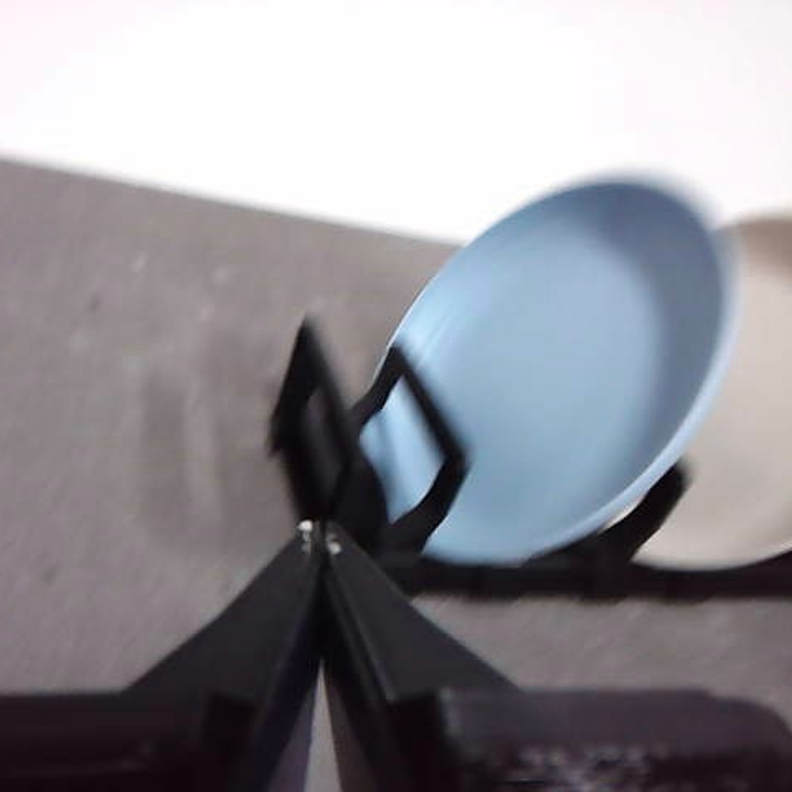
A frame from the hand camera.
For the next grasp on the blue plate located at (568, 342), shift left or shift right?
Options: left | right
right
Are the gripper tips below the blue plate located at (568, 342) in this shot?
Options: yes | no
yes
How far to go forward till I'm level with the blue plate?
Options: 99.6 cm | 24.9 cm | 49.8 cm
24.9 cm
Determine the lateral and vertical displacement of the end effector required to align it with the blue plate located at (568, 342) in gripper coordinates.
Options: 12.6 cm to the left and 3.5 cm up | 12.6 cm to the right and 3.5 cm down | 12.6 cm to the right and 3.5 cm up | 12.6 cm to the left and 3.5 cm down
12.6 cm to the right and 3.5 cm down
